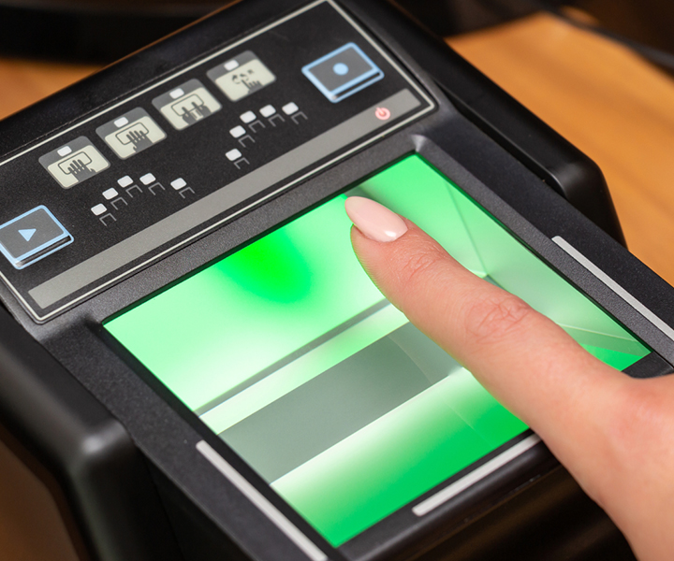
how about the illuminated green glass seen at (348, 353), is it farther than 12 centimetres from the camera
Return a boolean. True
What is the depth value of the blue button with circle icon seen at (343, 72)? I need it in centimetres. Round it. The depth is 29 centimetres.
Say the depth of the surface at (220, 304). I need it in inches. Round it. About 11 inches from the camera.
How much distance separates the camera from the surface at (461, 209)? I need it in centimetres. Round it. About 28 centimetres from the camera.
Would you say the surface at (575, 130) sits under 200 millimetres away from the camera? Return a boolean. False
